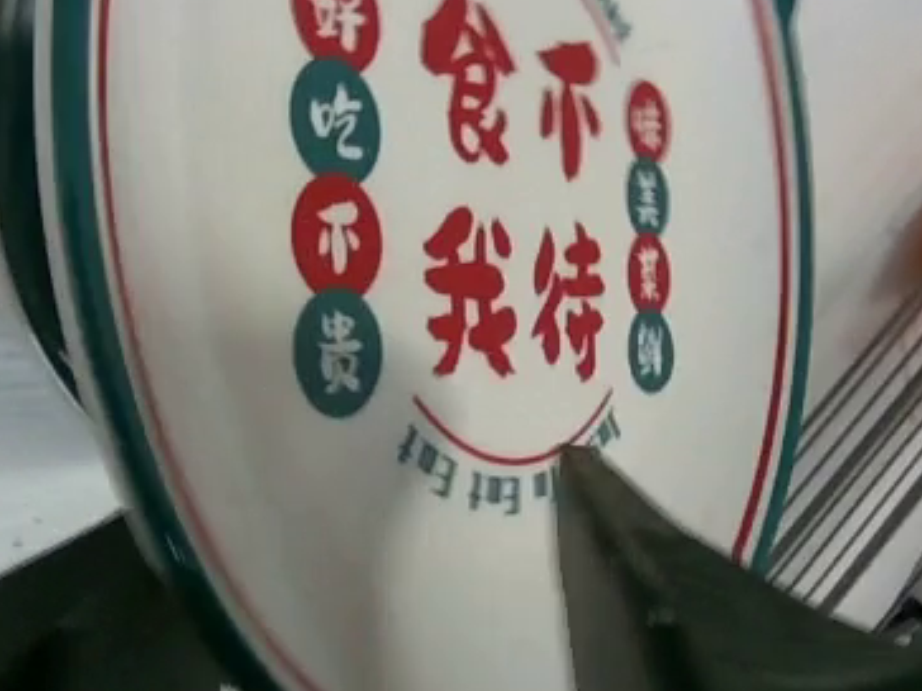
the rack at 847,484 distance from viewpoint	53.3 cm
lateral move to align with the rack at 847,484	right by 22.9 cm
